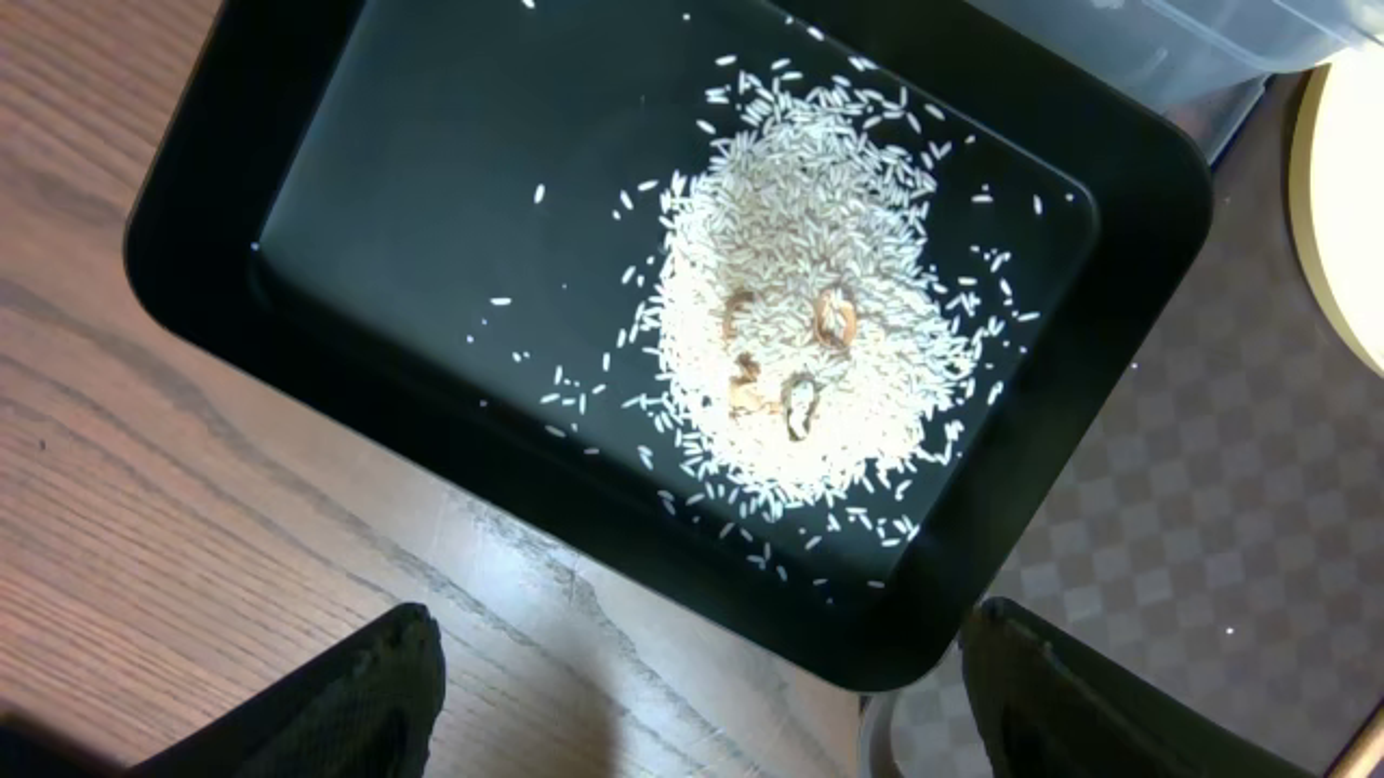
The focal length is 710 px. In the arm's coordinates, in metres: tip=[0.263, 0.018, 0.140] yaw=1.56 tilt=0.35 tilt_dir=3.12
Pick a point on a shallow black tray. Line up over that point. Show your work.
Shallow black tray: at (342, 320)
Where the gripper would land: (693, 443)
Gap right in the picture ≈ -0.121 m
Gap up in the picture ≈ 0.041 m
Picture right, in the arm's axes = (cos(yaw), sin(yaw)) = (cos(1.56), sin(1.56)) = (0.011, 1.000)
Picture up, in the arm's axes = (-sin(yaw), cos(yaw)) = (-1.000, 0.011)
Move = gap right · picture right + gap up · picture up = -0.121 · (0.011, 1.000) + 0.041 · (-1.000, 0.011) = (-0.042, -0.121) m
Target = tip + move = (0.263, 0.018) + (-0.042, -0.121) = (0.221, -0.103) m
Distance to move = √((-0.042)² + (-0.121)²) = 0.128 m
Already lined up (within 0.02 m)? 0.128 ≥ 0.02, so no
